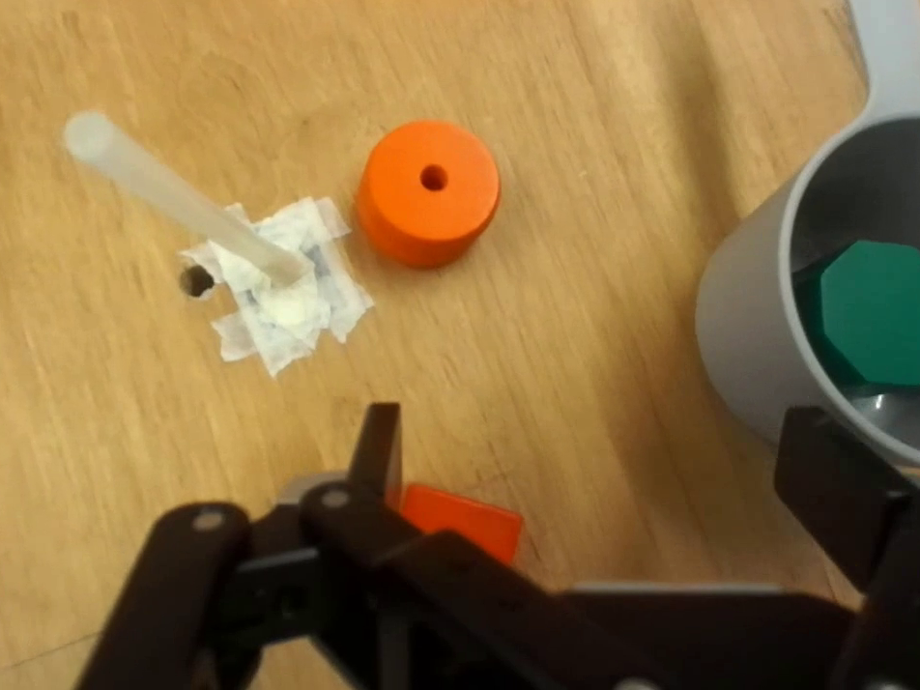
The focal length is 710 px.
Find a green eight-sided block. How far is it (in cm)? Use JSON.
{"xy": [889, 313], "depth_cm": 17.3}
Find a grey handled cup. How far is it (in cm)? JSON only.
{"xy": [739, 324], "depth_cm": 17.7}
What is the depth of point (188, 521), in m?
0.106
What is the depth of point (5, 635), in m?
0.174
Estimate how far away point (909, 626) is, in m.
0.079
